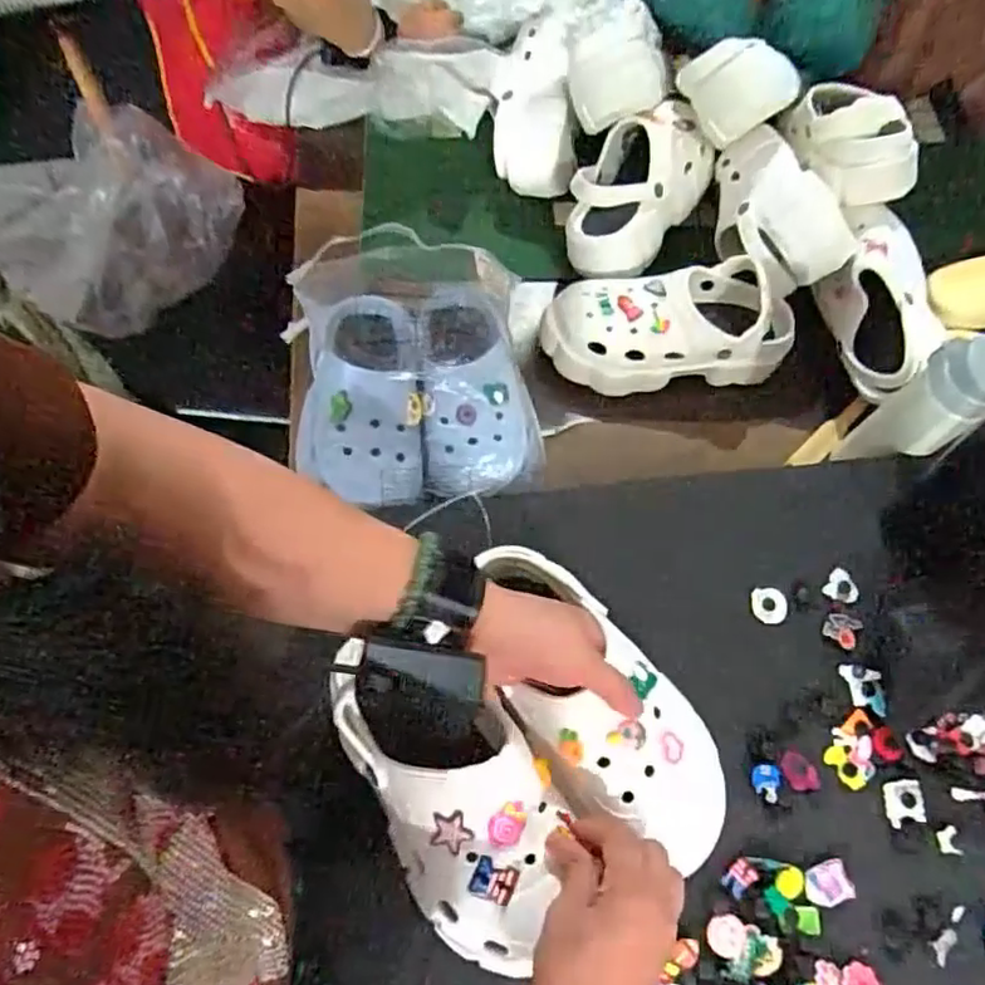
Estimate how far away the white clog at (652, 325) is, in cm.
80.8
